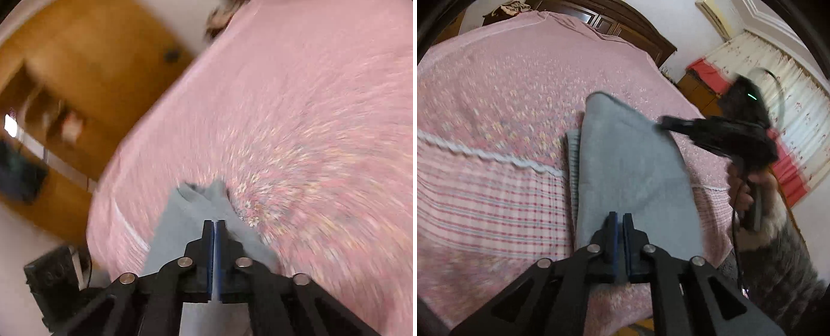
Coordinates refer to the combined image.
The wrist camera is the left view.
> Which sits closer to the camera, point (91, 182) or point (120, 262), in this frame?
point (120, 262)
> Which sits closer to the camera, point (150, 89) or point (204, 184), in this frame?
point (204, 184)
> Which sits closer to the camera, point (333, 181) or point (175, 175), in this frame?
point (333, 181)
